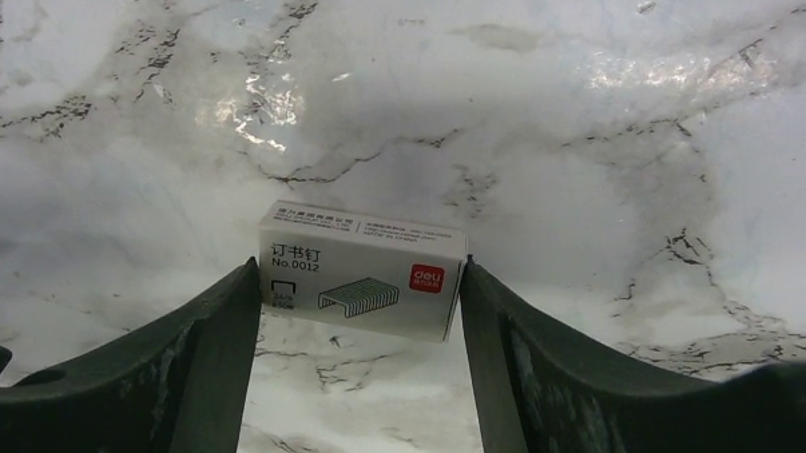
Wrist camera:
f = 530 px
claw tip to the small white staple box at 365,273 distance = 0.013 m
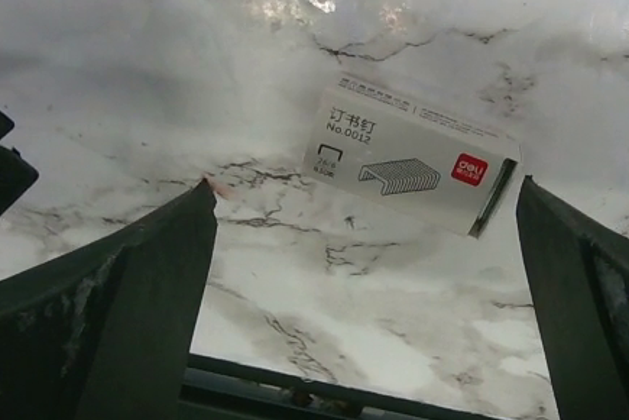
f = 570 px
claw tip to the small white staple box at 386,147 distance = 0.020 m
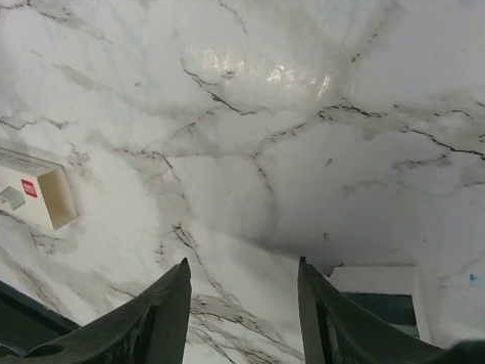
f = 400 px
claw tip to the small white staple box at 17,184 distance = 0.123 m
